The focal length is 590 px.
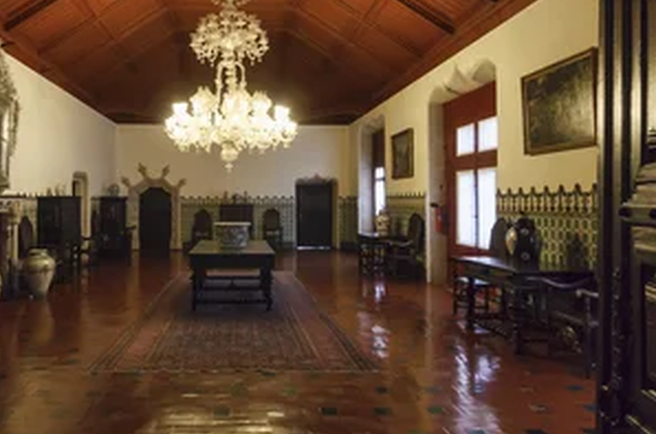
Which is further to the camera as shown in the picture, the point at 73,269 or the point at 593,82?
the point at 73,269

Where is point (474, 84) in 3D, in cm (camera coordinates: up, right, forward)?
(189, 201, 857)

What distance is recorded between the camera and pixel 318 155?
48.2 feet

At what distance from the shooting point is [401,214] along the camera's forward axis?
1110 cm

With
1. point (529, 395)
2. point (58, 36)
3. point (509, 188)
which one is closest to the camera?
point (529, 395)

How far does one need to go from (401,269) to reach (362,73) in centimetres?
436

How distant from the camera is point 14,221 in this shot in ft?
24.6

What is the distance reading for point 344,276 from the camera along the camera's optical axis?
33.7 feet

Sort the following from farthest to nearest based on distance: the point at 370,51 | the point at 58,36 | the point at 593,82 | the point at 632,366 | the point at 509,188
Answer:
1. the point at 370,51
2. the point at 58,36
3. the point at 509,188
4. the point at 593,82
5. the point at 632,366

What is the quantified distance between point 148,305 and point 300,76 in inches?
299

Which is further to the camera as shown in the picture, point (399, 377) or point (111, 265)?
point (111, 265)

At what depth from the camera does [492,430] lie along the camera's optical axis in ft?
11.9

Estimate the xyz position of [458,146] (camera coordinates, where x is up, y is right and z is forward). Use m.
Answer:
(1.10, 1.94, 9.28)

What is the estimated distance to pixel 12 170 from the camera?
25.1 ft

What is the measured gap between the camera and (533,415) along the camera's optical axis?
12.9 ft

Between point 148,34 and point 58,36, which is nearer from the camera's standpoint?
point 58,36

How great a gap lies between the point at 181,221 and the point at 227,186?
1.45 meters

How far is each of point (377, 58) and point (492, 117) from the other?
322 cm

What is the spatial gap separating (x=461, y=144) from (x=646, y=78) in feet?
26.2

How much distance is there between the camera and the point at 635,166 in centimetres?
143

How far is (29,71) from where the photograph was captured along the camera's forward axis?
8394 mm

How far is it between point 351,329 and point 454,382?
1759mm

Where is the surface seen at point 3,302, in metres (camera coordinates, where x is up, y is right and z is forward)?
(-1.10, -4.18, 7.10)
